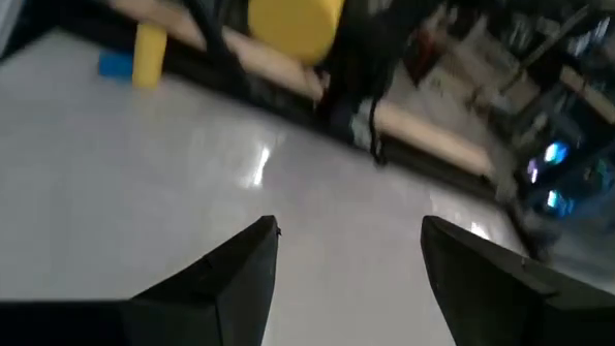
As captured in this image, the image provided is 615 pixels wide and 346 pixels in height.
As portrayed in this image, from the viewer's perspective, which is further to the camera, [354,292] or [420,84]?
[420,84]

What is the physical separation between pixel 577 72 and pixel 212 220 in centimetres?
377.3

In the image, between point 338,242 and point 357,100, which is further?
point 357,100

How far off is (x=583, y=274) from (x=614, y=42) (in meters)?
1.93

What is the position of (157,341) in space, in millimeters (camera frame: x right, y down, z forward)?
(-19, 21, 41)

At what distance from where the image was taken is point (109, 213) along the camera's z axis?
0.904 ft

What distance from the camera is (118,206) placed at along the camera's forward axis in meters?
0.28

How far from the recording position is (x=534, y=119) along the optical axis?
3381mm

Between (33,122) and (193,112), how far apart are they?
0.15 metres

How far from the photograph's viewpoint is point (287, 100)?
18.70 inches

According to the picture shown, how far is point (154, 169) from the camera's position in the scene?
0.32 meters

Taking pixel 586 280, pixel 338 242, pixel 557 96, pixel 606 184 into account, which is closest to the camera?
pixel 338 242

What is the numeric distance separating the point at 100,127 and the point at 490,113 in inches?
167.46

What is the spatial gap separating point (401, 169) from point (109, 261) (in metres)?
0.42

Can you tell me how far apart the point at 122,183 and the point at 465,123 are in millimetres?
3522

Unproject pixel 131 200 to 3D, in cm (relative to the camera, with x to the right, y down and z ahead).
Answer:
(-15.2, 2.4, 29.2)

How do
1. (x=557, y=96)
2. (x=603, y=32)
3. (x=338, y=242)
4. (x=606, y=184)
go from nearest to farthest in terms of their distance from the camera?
(x=338, y=242) < (x=606, y=184) < (x=603, y=32) < (x=557, y=96)

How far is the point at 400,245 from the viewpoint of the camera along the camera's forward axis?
41.1 centimetres

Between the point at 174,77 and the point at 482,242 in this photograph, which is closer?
the point at 482,242

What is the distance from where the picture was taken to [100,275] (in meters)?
0.24

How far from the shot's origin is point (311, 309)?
29.9 cm

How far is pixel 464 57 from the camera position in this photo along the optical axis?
4.20 meters

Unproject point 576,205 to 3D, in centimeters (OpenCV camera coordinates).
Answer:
(218.9, 26.0, 265.1)
